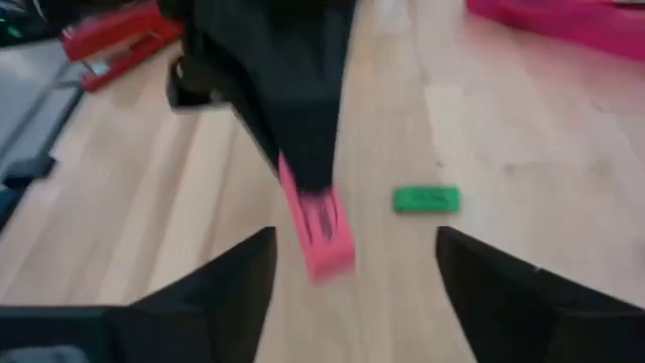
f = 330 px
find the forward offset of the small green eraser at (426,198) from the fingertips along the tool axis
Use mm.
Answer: Only counting the approach direction, the small green eraser at (426,198) is forward of the fingertip plane by 130 millimetres.
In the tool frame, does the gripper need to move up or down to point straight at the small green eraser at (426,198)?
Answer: In the tool frame, pointing straight at the small green eraser at (426,198) requires the gripper to move down.
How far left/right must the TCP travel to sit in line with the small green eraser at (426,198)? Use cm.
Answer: With respect to the gripper tips, the lateral displacement of the small green eraser at (426,198) is 6.6 centimetres right.
